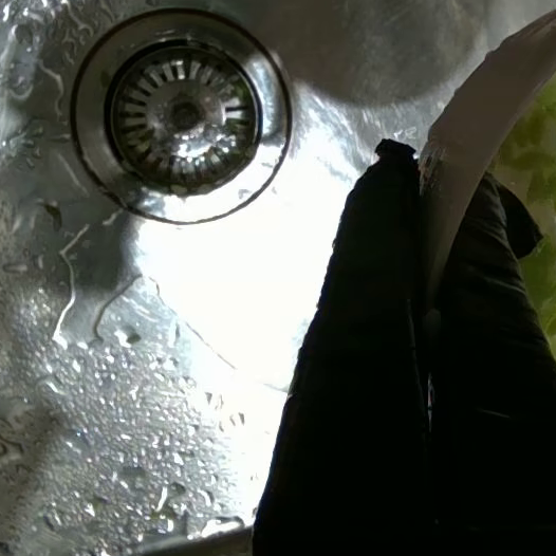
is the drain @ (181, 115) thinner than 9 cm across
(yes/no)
No
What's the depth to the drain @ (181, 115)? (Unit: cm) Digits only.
36.5
